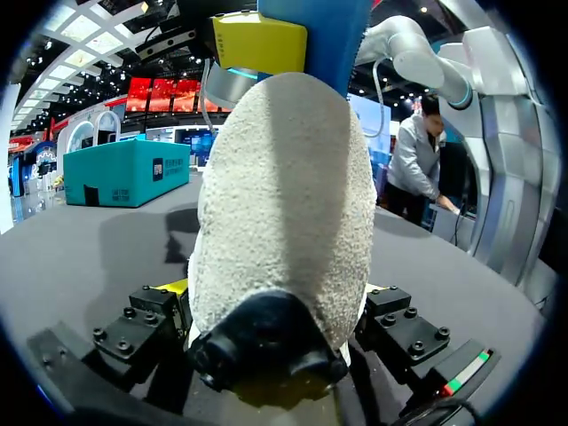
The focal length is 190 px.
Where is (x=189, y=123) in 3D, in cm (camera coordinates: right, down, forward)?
(-277.9, -280.1, 508.4)

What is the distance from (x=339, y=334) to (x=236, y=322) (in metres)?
0.044

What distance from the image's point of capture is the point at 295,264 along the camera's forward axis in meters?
0.063

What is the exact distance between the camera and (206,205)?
2.69 inches

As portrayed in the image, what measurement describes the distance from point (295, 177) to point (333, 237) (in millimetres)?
25

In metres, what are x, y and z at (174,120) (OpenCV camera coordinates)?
(-3.268, -2.921, 4.866)

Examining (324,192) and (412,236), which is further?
(412,236)

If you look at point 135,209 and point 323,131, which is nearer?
point 323,131

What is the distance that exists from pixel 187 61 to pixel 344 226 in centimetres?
679.0

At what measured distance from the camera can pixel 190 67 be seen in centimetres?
437.1

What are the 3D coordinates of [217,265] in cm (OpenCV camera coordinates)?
(-2.1, 2.0, 6.4)

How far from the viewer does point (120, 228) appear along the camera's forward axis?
214 millimetres

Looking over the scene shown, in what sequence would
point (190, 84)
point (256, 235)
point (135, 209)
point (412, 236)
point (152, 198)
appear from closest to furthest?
point (256, 235) → point (412, 236) → point (135, 209) → point (152, 198) → point (190, 84)

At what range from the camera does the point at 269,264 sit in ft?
0.207

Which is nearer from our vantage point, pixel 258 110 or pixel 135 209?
pixel 258 110

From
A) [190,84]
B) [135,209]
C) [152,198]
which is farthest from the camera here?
[190,84]

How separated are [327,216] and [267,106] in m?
0.049

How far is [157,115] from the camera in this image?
4599 mm

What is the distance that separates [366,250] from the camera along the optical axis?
0.224 ft

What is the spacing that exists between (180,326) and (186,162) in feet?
2.065

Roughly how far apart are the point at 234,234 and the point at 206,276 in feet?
0.067

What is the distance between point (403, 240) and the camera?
259 mm

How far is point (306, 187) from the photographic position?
6.6cm
